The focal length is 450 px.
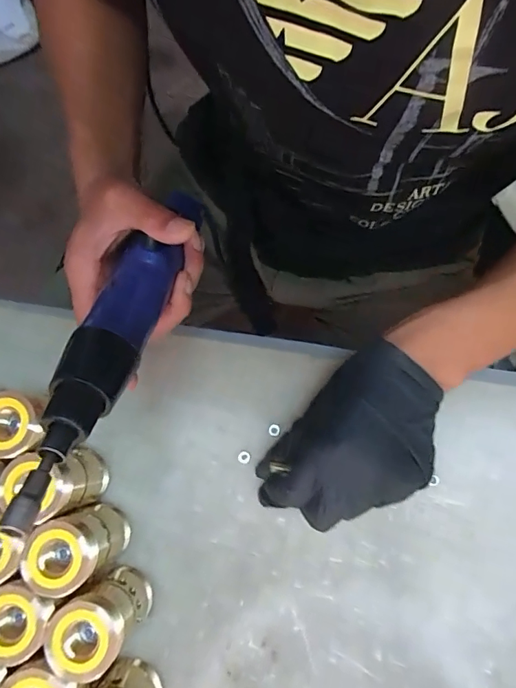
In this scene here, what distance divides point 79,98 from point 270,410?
0.29 metres

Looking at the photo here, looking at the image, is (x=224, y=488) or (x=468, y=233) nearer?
(x=224, y=488)

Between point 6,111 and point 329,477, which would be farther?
point 6,111

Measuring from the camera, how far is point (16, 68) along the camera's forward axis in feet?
4.63

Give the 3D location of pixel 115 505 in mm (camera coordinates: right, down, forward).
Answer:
(-105, 119, 332)

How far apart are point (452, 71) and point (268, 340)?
21.2 centimetres

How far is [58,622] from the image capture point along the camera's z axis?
0.827 feet

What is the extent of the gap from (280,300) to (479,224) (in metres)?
0.24

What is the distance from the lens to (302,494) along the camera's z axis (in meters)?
0.27

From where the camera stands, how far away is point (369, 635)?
307mm

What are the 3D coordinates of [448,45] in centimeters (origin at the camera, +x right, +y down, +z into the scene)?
(9.6, -15.1, 22.8)

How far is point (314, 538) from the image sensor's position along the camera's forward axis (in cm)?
32.0

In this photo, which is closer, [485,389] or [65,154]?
[485,389]

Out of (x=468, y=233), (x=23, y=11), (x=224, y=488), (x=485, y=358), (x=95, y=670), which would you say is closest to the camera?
(x=95, y=670)

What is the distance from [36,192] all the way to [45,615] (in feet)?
5.02

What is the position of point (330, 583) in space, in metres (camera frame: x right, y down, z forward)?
(0.050, 0.166, 0.314)

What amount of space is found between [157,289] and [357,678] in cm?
28.9

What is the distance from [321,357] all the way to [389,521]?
126 millimetres

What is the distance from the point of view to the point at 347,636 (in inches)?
12.10

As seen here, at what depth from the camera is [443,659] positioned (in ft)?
0.99

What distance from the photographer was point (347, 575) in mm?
315

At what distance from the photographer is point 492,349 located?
0.975 ft

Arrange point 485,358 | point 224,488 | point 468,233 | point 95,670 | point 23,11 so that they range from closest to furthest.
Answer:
point 95,670 < point 485,358 < point 224,488 < point 468,233 < point 23,11
